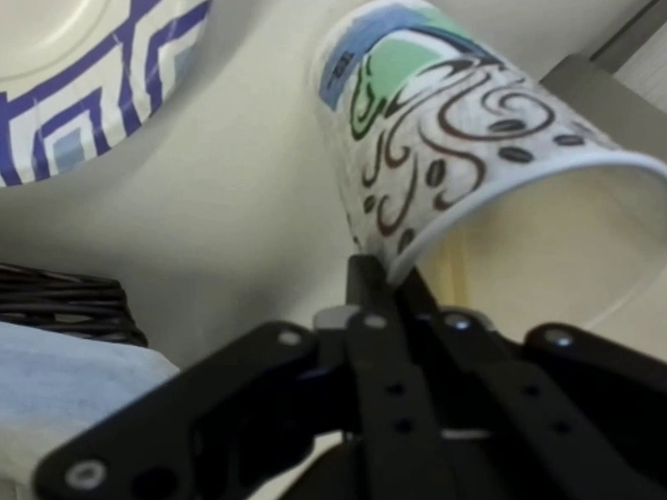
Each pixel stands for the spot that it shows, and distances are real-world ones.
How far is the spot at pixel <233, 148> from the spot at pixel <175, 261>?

6.6 cm.

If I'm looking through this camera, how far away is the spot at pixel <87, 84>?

19.2 cm.

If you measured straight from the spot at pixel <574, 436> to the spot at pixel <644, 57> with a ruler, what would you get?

23.1 cm.

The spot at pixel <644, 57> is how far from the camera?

27.1 cm.

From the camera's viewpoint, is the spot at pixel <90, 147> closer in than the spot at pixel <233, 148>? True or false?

True.

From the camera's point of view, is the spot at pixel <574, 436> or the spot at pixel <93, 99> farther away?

The spot at pixel <93, 99>.

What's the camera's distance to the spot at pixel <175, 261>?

28.0 cm.

